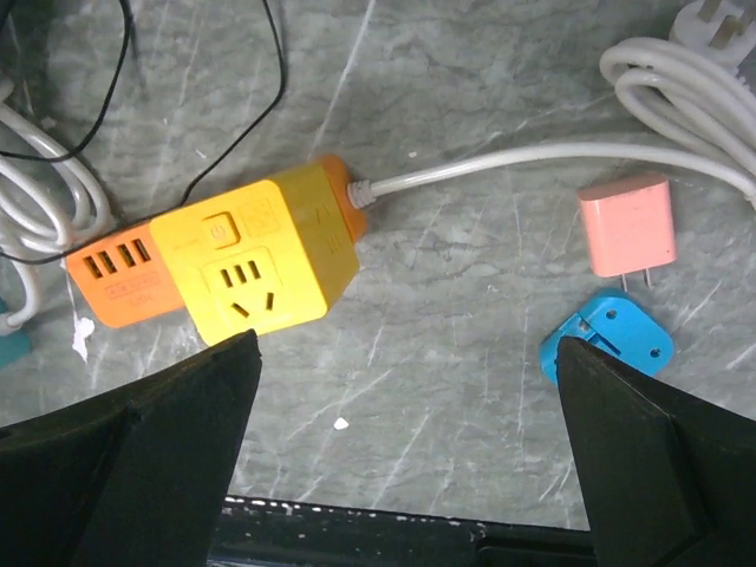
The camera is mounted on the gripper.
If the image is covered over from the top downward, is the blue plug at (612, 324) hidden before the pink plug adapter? No
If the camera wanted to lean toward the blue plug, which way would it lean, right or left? Right
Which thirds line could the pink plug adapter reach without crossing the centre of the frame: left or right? Right
